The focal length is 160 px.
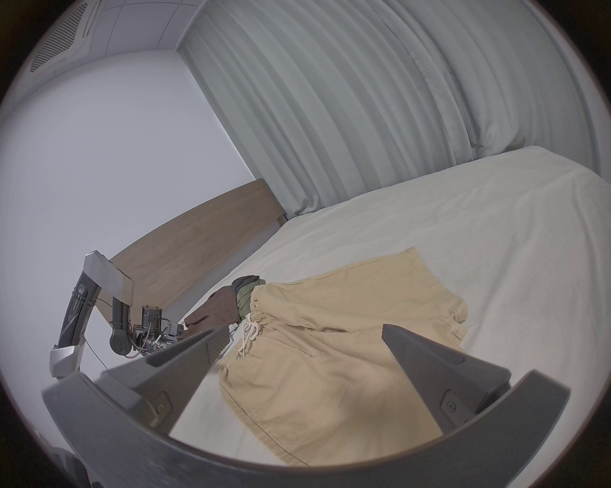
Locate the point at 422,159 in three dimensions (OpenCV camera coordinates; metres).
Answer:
(0.724, -0.524, 0.810)

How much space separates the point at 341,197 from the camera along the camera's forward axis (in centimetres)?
121.9

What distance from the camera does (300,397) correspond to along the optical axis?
0.644 ft

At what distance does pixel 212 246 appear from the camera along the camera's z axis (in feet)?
3.251

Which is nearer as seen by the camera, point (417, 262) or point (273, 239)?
point (417, 262)

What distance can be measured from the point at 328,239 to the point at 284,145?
3.041ft

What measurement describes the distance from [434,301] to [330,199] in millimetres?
1153

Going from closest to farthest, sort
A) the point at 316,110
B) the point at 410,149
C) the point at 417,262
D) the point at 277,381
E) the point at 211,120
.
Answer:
the point at 277,381 < the point at 417,262 < the point at 410,149 < the point at 316,110 < the point at 211,120

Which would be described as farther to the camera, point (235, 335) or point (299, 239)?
point (299, 239)

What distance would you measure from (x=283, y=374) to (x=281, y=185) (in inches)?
52.11

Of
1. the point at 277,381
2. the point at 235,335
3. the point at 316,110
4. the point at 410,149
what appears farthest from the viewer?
the point at 316,110

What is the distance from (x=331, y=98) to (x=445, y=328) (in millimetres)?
1223

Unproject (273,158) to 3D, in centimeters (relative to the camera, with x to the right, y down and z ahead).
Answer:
(-25.9, -71.0, 123.9)

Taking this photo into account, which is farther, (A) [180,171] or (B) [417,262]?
(A) [180,171]

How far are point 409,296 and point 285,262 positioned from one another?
523 mm

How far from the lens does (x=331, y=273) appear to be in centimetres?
44.7

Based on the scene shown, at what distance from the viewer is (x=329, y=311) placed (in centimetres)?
26.5

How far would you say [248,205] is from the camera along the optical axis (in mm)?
1259

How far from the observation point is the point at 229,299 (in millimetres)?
545

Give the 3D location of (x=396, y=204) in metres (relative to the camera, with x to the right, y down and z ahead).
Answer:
(0.398, -0.175, 0.652)

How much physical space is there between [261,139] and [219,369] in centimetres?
145.2

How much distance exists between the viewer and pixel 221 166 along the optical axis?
1.191 m

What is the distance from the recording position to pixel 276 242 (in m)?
1.039
